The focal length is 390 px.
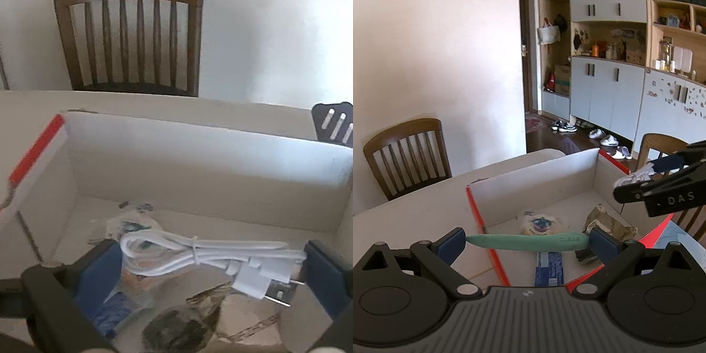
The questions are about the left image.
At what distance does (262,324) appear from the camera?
0.26 m

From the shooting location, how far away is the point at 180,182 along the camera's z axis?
36.4 cm

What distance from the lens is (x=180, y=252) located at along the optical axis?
147mm

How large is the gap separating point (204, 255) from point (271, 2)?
106.6 cm

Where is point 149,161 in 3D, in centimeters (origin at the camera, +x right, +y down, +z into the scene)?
(-2.5, -1.4, 35.8)

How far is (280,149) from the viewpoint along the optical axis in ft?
1.02

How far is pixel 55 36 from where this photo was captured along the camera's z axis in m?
1.19

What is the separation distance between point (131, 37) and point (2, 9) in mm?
470

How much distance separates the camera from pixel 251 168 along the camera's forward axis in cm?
33.3

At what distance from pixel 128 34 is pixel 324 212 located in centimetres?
95.4

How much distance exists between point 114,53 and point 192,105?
721mm

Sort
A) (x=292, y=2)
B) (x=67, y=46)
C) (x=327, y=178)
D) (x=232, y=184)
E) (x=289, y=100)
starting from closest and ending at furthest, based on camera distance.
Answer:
(x=327, y=178), (x=232, y=184), (x=292, y=2), (x=67, y=46), (x=289, y=100)

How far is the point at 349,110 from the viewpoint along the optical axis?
0.39m

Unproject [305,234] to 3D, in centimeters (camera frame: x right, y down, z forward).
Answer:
(12.4, 5.7, 36.2)

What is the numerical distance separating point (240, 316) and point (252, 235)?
0.12 m

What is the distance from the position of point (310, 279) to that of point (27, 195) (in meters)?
0.24

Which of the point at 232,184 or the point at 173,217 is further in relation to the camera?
the point at 173,217

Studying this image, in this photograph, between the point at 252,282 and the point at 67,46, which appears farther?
the point at 67,46

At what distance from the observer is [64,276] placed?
0.10 metres

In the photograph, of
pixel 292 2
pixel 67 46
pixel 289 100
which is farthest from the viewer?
pixel 289 100

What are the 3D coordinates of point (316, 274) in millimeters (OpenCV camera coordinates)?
(46, 33, 122)

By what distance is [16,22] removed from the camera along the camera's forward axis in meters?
1.16

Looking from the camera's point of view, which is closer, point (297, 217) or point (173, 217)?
point (297, 217)
